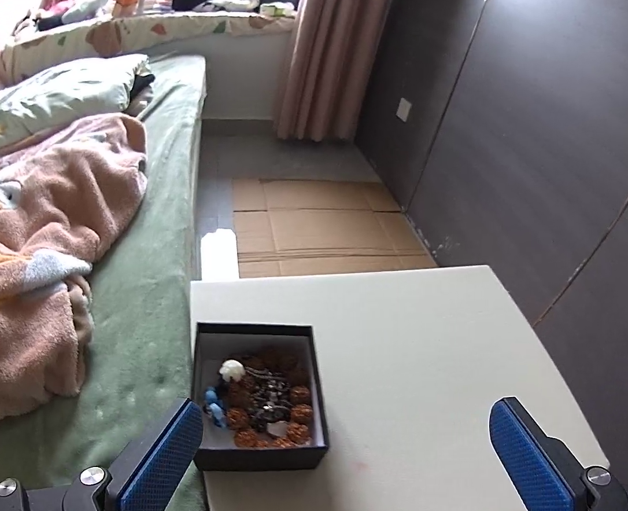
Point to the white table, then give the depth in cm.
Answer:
(422, 358), 37.2 cm

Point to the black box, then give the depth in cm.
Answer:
(259, 399), 28.5 cm

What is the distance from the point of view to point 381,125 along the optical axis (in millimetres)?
1609

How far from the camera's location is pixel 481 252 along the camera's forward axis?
0.993 meters

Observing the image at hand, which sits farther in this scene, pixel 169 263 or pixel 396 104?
pixel 396 104

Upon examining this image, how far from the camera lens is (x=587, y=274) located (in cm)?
63.0

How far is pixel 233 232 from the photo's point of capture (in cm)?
118.9

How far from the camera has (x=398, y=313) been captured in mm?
418

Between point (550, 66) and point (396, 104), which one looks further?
point (396, 104)

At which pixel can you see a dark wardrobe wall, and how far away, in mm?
(601, 155), 578 mm

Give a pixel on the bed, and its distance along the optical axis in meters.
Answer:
(150,300), 0.372 meters

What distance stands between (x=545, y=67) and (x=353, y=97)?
3.537 feet

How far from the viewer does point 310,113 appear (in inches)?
64.73

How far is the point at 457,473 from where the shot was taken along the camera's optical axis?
0.269 metres

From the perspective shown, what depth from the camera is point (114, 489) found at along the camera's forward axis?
2.34 inches

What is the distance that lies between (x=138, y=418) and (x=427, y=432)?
0.904 feet

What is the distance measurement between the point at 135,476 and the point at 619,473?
91.5 centimetres

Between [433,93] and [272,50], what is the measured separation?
2.657ft

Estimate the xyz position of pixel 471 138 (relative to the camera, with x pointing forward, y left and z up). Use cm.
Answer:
(101.3, -48.9, 38.5)

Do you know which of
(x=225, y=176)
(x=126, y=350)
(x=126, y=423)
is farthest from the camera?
(x=225, y=176)

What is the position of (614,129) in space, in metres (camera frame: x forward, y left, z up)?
(0.533, -0.636, 0.302)
